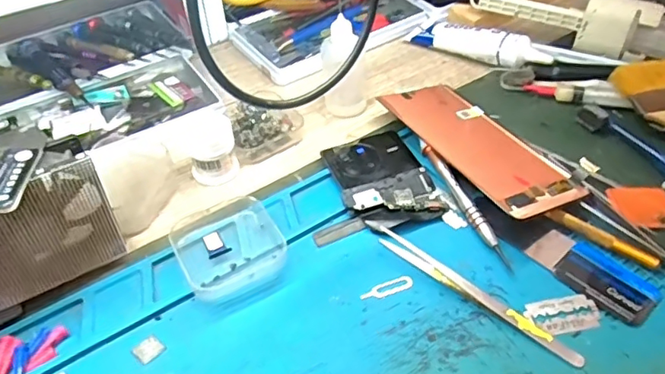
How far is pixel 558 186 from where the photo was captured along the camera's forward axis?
37.7cm

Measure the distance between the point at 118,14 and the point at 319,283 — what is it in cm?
38.1

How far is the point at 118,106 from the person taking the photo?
1.535 ft

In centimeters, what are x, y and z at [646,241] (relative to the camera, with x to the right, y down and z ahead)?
(19.7, 3.4, 34.8)

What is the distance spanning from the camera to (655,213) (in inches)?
14.66

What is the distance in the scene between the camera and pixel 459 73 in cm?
50.1

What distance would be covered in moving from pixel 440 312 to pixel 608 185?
0.163m

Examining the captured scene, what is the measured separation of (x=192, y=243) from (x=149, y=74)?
21.9 centimetres

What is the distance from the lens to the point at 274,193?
1.285 ft

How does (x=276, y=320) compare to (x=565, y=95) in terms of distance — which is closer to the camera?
(x=276, y=320)

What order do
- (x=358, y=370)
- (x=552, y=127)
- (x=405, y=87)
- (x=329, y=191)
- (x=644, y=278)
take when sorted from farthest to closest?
(x=405, y=87)
(x=552, y=127)
(x=329, y=191)
(x=644, y=278)
(x=358, y=370)

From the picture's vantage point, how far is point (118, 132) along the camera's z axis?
0.441 m

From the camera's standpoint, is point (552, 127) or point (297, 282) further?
point (552, 127)

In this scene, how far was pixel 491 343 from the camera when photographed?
0.311 m

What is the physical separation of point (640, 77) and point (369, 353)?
1.051 feet

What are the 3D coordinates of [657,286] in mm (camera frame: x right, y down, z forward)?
(194, 59, 331)

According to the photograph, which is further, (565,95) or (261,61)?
(261,61)

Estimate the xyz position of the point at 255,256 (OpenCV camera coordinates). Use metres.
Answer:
(-0.048, 0.044, 0.348)

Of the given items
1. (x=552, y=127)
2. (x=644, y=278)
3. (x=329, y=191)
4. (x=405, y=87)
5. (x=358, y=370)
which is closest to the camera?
(x=358, y=370)

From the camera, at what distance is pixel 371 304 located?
33.0cm

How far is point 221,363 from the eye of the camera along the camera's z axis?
0.304 meters

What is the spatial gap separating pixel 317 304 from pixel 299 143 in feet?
0.498

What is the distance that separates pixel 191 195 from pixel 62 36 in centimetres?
25.4
